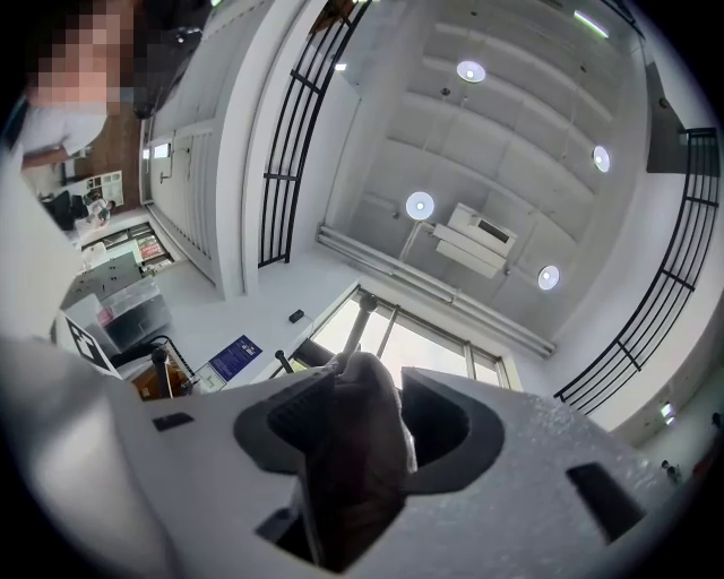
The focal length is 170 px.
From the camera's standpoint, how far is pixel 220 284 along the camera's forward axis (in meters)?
1.67

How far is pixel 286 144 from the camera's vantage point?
1.62 meters

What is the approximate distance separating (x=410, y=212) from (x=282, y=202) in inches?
84.64

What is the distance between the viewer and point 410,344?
2.71 metres

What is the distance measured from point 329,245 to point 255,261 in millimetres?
1940

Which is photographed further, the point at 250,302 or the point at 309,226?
the point at 309,226

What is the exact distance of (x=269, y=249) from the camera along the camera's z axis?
7.761ft

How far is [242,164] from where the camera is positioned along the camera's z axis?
3.900 ft

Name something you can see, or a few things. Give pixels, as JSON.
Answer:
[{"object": "rack peg", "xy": [361, 319]}, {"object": "cap", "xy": [356, 452]}]

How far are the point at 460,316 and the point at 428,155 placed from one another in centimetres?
363.0

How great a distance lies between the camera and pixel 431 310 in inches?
122.22

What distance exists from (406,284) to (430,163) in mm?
2869

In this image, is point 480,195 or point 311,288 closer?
point 311,288

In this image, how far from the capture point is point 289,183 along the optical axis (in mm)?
2044

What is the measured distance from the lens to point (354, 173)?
326.0 centimetres

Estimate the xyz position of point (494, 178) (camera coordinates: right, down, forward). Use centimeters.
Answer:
(297.3, -241.7, 290.0)

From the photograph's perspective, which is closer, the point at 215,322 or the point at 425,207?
the point at 215,322

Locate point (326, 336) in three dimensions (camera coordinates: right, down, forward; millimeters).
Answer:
(-508, 714, 2300)
